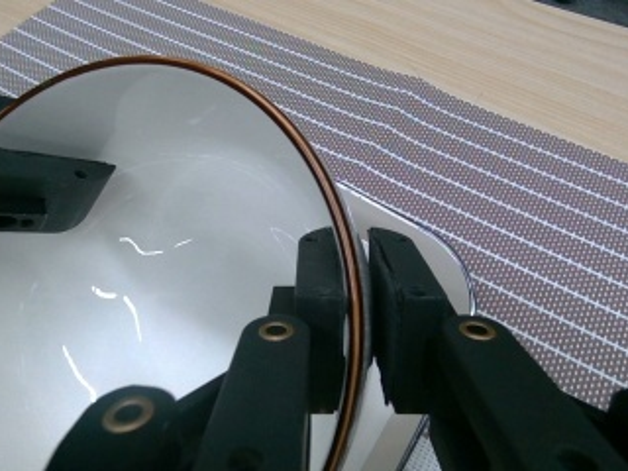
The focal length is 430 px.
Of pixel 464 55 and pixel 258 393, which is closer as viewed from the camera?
pixel 258 393

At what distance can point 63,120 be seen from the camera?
9.6 cm

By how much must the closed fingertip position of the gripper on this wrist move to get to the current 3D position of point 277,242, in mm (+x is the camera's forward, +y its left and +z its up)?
(8, 19, 4)

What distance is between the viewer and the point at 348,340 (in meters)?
0.073

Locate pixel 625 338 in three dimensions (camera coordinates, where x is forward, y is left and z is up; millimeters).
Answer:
(155, -114, -38)

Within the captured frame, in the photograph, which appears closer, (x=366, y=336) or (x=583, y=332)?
(x=366, y=336)

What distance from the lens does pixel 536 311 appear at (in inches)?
6.32

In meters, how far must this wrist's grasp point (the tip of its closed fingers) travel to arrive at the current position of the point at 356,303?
0.039

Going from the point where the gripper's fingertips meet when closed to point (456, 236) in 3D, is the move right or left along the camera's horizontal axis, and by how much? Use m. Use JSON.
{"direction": "right", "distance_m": 0.050}

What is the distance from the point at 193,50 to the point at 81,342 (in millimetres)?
175

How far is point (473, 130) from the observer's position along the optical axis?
8.09 inches

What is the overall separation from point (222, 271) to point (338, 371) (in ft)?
0.228

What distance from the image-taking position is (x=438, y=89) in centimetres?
21.9

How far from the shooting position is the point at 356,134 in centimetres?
20.6

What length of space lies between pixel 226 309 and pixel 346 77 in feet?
0.484

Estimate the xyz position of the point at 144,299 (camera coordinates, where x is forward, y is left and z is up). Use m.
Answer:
(0.138, 0.055, -0.021)

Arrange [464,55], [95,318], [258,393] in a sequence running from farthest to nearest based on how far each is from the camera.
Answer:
[464,55]
[95,318]
[258,393]

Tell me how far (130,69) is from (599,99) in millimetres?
225

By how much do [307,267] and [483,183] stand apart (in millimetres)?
138

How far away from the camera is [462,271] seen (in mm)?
148

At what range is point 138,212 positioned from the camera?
0.130 metres

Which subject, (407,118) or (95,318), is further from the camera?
(407,118)

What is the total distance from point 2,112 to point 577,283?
19.1 cm

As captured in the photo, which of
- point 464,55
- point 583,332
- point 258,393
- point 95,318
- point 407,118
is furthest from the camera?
point 464,55

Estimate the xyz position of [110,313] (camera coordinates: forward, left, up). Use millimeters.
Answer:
(136, 65, -25)

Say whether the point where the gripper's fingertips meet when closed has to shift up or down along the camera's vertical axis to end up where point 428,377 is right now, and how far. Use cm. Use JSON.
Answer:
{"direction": "down", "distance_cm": 1.8}

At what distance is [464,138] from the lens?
0.203 metres
